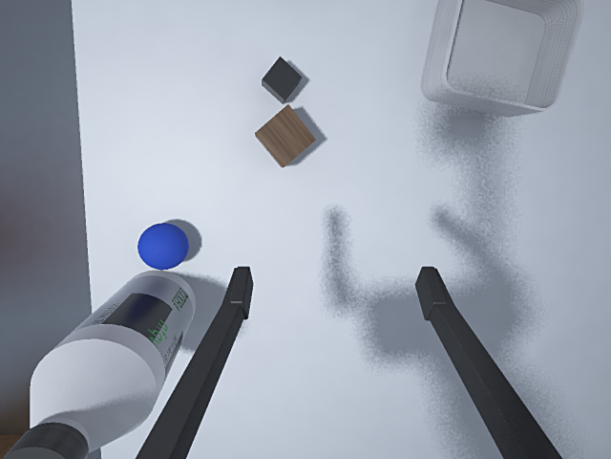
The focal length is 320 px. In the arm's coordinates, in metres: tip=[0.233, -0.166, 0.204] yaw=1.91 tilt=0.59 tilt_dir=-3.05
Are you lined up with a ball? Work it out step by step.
Ball: pixel (163, 246)
Going straight down, the gripper lands at: (296, 215)
Gap right in the image ≈ -0.110 m
Gap up in the image ≈ -0.014 m
Image right, in the arm's axes = (cos(yaw), sin(yaw)) = (cos(1.91), sin(1.91)) = (-0.333, 0.943)
Image up, in the arm's axes = (-sin(yaw), cos(yaw)) = (-0.943, -0.333)
Move = gap right * image right + gap up * image up = -0.110 * (-0.333, 0.943) + (-0.014) * (-0.943, -0.333) = (0.050, -0.099) m
Goal = tip + move = (0.233, -0.166) + (0.050, -0.099) = (0.283, -0.265) m
Length of the move = sqrt(0.050^2 + (-0.099)^2) = 0.111 m
Lined up (within 0.02 m)? 0.111 >= 0.02, so no
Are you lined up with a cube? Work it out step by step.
Cube: pixel (284, 136)
Going straight down, the gripper lands at: (296, 215)
Gap right in the image ≈ -0.011 m
Gap up in the image ≈ 0.070 m
Image right, in the arm's axes = (cos(yaw), sin(yaw)) = (cos(1.91), sin(1.91)) = (-0.333, 0.943)
Image up, in the arm's axes = (-sin(yaw), cos(yaw)) = (-0.943, -0.333)
Move = gap right * image right + gap up * image up = -0.011 * (-0.333, 0.943) + 0.070 * (-0.943, -0.333) = (-0.062, -0.034) m
Goal = tip + move = (0.233, -0.166) + (-0.062, -0.034) = (0.171, -0.200) m
Length of the move = sqrt((-0.062)^2 + (-0.034)^2) = 0.071 m
Lined up (within 0.02 m)? 0.071 >= 0.02, so no
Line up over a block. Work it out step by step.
Block: pixel (281, 79)
Going straight down, the gripper lands at: (296, 215)
Gap right in the image ≈ -0.012 m
Gap up in the image ≈ 0.113 m
Image right, in the arm's axes = (cos(yaw), sin(yaw)) = (cos(1.91), sin(1.91)) = (-0.333, 0.943)
Image up, in the arm's axes = (-sin(yaw), cos(yaw)) = (-0.943, -0.333)
Move = gap right * image right + gap up * image up = -0.012 * (-0.333, 0.943) + 0.113 * (-0.943, -0.333) = (-0.103, -0.049) m
Goal = tip + move = (0.233, -0.166) + (-0.103, -0.049) = (0.130, -0.215) m
Length of the move = sqrt((-0.103)^2 + (-0.049)^2) = 0.114 m
Already lined up (within 0.02 m)? 0.114 >= 0.02, so no
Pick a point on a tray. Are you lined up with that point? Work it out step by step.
Tray: pixel (500, 54)
Going straight down, the gripper lands at: (296, 215)
Gap right in the image ≈ 0.191 m
Gap up in the image ≈ 0.145 m
Image right, in the arm's axes = (cos(yaw), sin(yaw)) = (cos(1.91), sin(1.91)) = (-0.333, 0.943)
Image up, in the arm's axes = (-sin(yaw), cos(yaw)) = (-0.943, -0.333)
Move = gap right * image right + gap up * image up = 0.191 * (-0.333, 0.943) + 0.145 * (-0.943, -0.333) = (-0.200, 0.132) m
Goal = tip + move = (0.233, -0.166) + (-0.200, 0.132) = (0.033, -0.034) m
Length of the move = sqrt((-0.200)^2 + 0.132^2) = 0.240 m
Lined up (within 0.02 m)? 0.240 >= 0.02, so no
